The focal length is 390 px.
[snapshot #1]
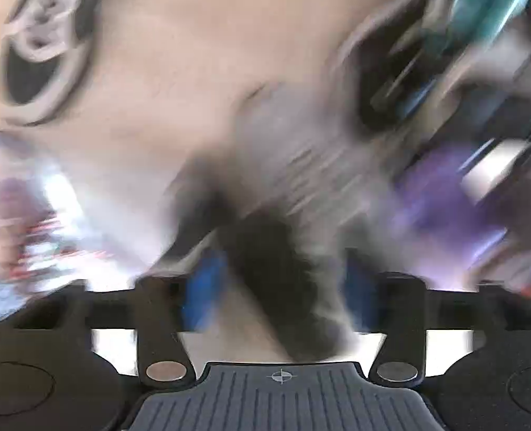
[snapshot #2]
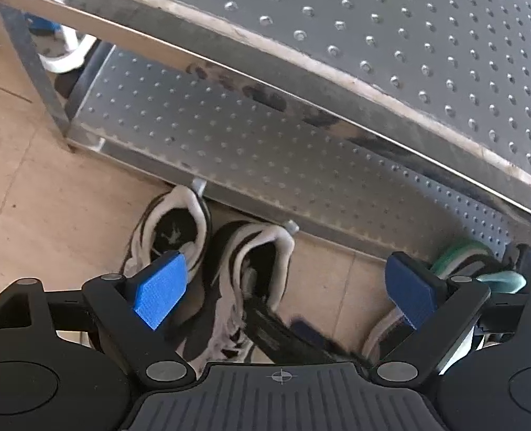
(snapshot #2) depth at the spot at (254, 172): 45 cm
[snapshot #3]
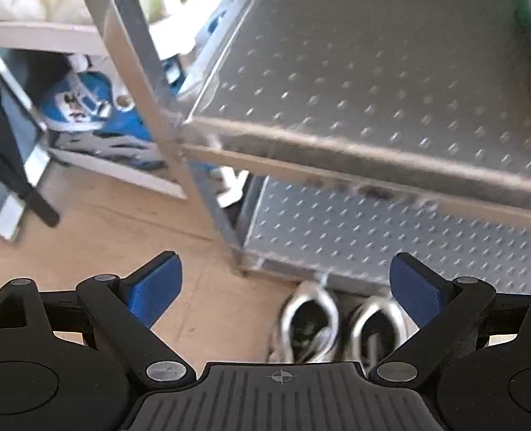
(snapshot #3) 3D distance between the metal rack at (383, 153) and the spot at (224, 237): 23 cm
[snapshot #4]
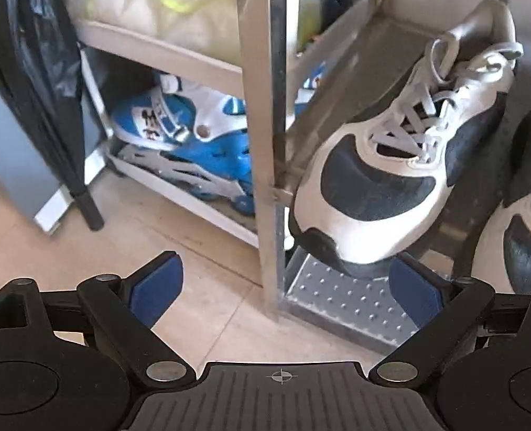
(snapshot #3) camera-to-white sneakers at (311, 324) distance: 43 cm
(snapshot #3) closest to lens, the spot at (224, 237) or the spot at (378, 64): The spot at (378, 64)
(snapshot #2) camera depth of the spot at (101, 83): 41 cm
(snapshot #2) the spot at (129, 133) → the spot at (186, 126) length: 7 cm
